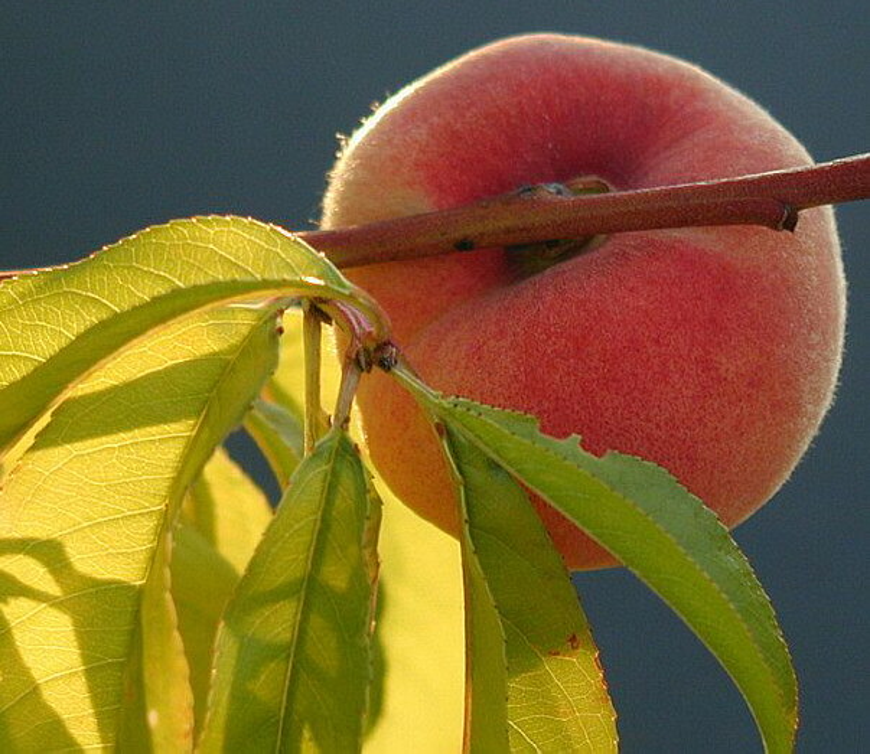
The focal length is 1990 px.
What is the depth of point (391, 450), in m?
0.23
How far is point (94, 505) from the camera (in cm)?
21.9
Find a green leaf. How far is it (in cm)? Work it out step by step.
Location: (212, 558)
Endpoints: (198, 728), (230, 457)
Span in the image = √((230 - 198)² + (728 - 457)²) = 273 px
Actual span ≈ 4.0 cm
Distance from the camera = focal length × actual span / span in the image = 1990 × 4.0 / 273 = 29.2 cm
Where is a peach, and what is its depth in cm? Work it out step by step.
Location: (613, 303)
Endpoints: (380, 108), (808, 441)
Span in the image = √((808 - 380)² + (441 - 108)²) = 542 px
Actual span ≈ 6.4 cm
Distance from the camera = focal length × actual span / span in the image = 1990 × 6.4 / 542 = 23.5 cm
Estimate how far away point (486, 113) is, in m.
0.25
